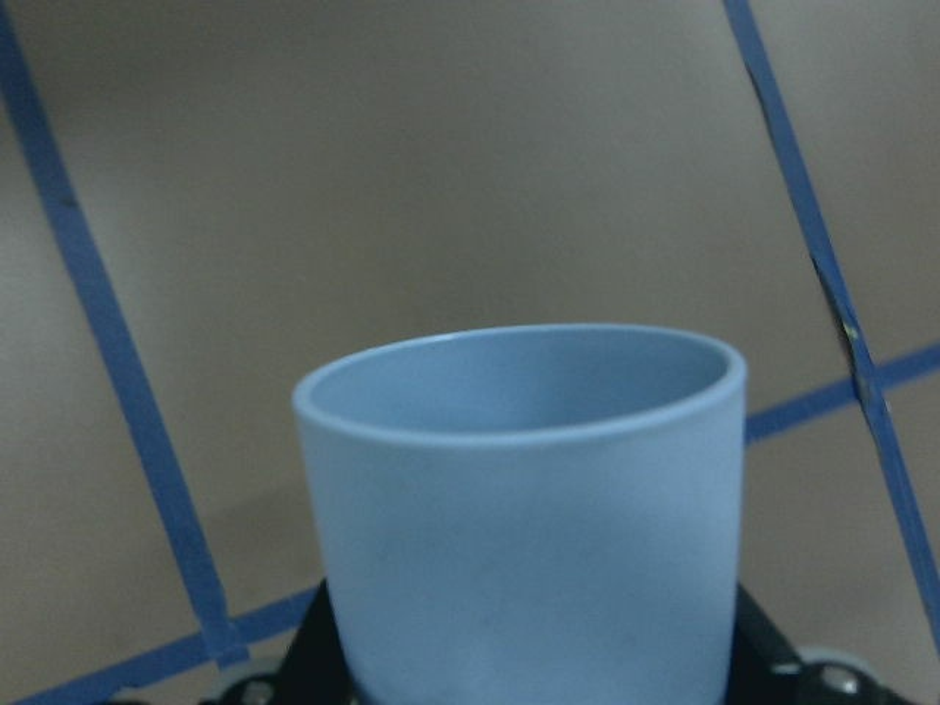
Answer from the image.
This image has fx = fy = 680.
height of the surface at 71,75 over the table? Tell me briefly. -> Its height is 0.000 meters.
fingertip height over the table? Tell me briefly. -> The tips are 0.068 meters up.
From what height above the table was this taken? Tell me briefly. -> The camera is at 0.225 meters.
